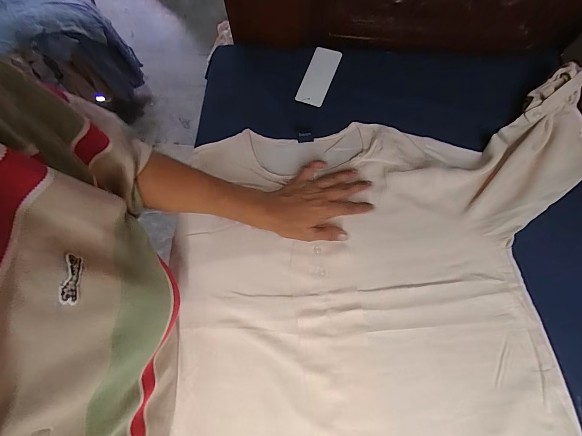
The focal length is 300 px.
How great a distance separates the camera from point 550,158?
1.443 feet

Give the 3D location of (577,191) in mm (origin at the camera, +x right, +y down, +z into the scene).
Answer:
(408, -37, 428)

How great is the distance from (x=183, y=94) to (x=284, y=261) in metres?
1.55

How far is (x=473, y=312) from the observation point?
0.39 metres

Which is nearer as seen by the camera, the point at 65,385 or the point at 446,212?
the point at 65,385

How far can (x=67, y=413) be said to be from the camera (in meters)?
0.18

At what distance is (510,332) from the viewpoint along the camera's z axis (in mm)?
378

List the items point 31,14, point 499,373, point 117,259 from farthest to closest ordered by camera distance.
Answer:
1. point 31,14
2. point 499,373
3. point 117,259

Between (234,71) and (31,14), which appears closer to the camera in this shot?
(234,71)

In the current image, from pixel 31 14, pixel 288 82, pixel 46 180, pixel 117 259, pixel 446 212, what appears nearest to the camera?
pixel 46 180

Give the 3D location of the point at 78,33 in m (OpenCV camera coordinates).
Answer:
(-0.828, -0.717, 1.171)

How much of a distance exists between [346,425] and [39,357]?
322 millimetres

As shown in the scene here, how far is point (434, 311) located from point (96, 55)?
160.4cm

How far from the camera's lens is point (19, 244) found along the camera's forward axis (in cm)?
16.1

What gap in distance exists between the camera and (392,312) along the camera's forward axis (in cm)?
39.0

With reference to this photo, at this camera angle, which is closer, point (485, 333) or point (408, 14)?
point (485, 333)

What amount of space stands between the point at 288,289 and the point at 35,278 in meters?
0.28

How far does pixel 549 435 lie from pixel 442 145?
0.38m

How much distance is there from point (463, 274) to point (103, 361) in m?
0.41

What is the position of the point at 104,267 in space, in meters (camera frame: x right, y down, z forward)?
(-0.139, 0.037, 0.225)

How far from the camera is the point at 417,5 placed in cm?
49.4

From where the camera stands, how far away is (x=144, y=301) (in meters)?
0.26

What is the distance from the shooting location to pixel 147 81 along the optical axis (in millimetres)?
1712
